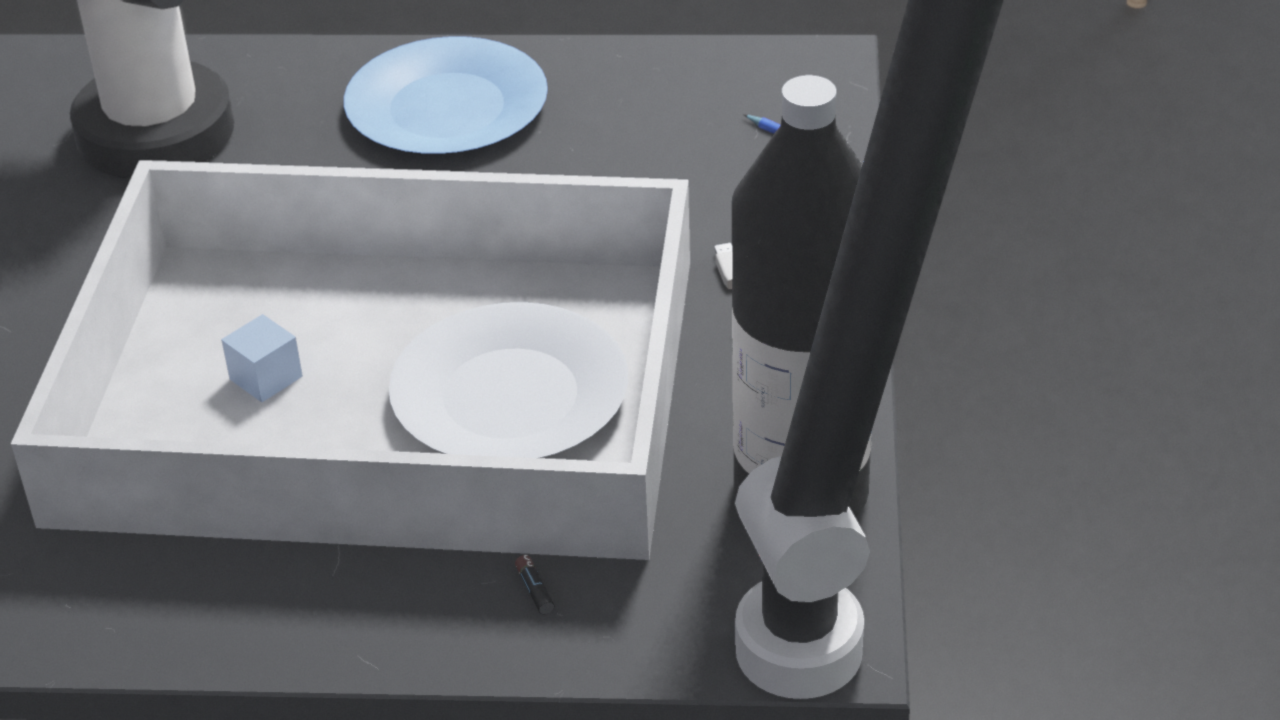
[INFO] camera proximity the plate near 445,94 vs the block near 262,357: block
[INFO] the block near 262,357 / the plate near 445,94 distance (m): 0.4
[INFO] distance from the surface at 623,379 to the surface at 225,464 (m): 0.3
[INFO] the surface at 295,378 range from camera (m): 1.6
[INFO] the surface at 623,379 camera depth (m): 1.5
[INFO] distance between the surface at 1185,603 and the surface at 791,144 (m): 1.2
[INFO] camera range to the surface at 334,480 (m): 1.4
